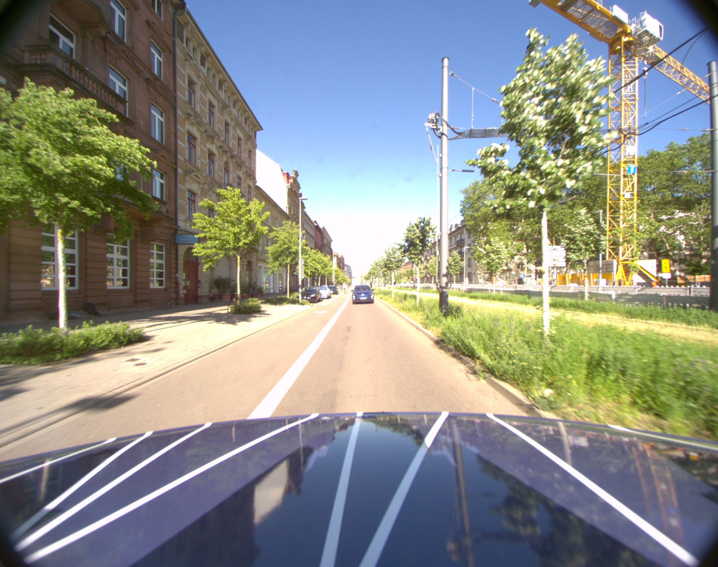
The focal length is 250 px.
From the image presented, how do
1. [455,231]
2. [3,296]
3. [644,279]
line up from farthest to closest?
[455,231]
[644,279]
[3,296]

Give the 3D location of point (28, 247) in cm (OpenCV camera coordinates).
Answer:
(-1150, -135, 874)

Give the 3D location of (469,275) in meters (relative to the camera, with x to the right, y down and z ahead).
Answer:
(24.29, -2.48, 56.19)

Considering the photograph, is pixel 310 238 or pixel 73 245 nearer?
pixel 73 245

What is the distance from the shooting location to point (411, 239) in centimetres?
1359

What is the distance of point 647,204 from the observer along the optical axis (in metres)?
38.4

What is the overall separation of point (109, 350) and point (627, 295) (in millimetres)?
20922

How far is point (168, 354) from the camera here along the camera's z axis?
6141 millimetres

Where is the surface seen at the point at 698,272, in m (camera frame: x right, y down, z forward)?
(47.34, -2.01, 35.34)

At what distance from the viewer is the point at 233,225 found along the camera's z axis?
1313 cm

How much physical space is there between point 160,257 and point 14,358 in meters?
12.1

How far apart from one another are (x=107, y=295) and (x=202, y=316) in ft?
13.9

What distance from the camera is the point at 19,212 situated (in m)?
5.76

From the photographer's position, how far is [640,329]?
359 inches

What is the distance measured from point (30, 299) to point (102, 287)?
2513 mm

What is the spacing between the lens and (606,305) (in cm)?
1274

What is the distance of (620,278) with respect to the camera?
33.3 m

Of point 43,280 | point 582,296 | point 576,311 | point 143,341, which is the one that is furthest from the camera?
point 582,296

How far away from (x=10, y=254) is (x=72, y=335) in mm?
5096

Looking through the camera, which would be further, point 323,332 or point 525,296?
point 525,296

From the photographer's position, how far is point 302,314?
1519 centimetres

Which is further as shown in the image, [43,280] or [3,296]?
[43,280]

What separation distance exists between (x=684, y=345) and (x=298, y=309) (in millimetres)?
16633
